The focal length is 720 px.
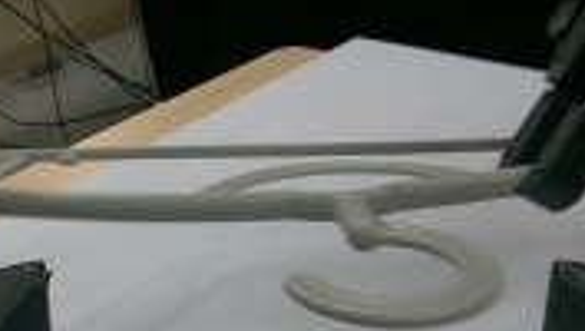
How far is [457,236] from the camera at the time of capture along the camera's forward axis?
1.365 ft

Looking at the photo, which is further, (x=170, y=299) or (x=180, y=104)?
(x=180, y=104)

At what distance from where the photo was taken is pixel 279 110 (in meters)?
0.593

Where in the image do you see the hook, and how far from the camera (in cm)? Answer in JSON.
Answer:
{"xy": [480, 276], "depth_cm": 38.5}

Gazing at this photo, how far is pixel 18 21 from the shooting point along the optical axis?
1.680 metres

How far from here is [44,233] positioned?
17.99 inches

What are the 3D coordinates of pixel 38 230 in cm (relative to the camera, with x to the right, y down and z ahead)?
(-17.0, 4.3, 46.3)

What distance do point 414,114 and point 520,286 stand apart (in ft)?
0.699

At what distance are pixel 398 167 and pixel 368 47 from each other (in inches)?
9.18

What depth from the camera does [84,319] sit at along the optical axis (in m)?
0.376

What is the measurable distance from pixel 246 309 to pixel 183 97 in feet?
1.151

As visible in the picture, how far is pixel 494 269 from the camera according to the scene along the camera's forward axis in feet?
1.280

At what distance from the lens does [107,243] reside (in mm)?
440

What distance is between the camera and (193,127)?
579 mm

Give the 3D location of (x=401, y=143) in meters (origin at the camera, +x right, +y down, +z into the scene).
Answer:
(0.073, -0.013, 0.498)

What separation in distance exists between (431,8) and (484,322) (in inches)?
37.35
